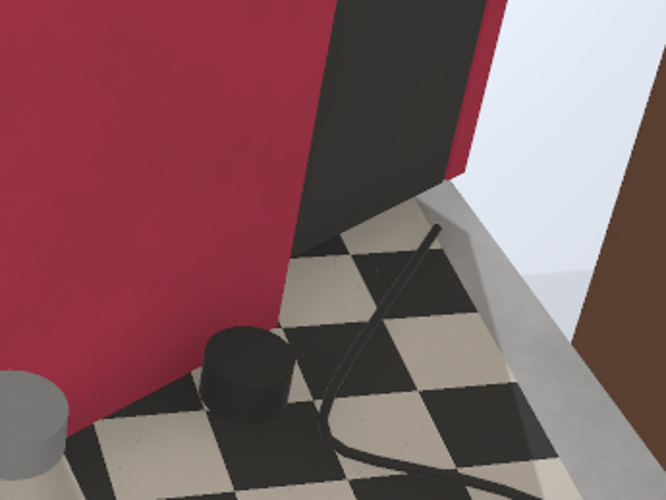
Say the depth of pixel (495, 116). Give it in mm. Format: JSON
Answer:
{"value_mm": 2148}
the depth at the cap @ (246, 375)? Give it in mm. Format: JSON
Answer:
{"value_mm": 686}
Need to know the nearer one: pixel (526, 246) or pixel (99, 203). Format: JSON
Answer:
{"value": "pixel (99, 203)"}
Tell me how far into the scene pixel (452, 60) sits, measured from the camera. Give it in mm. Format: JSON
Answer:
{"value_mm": 773}
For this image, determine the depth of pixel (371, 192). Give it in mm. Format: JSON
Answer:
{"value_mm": 781}
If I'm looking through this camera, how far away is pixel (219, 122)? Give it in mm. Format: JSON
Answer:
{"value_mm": 639}
